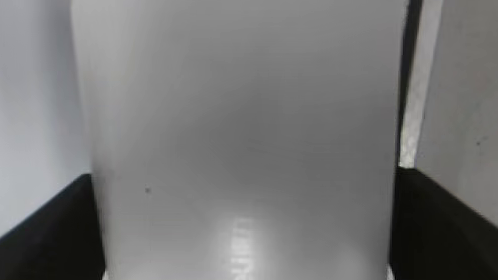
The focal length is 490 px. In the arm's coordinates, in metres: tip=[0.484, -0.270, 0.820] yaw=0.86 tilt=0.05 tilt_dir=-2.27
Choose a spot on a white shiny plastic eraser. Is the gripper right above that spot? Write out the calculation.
White shiny plastic eraser: pixel (238, 148)
Spot straight below the gripper: (246, 203)
Offset right in the picture ≈ 0.000 m
Offset up in the picture ≈ 0.025 m
Picture right, in the arm's axes = (cos(yaw), sin(yaw)) = (cos(0.86), sin(0.86)) = (0.652, 0.758)
Picture up, in the arm's axes = (-sin(yaw), cos(yaw)) = (-0.758, 0.652)
Move = offset right * picture right + offset up * picture up = 0.000 * (0.652, 0.758) + 0.025 * (-0.758, 0.652) = (-0.019, 0.016) m
Goal = tip + move = (0.484, -0.270) + (-0.019, 0.016) = (0.465, -0.254) m
Distance to move = sqrt((-0.019)^2 + 0.016^2) = 0.025 m
Lined up (within 0.02 m)? 0.025 >= 0.02, so no
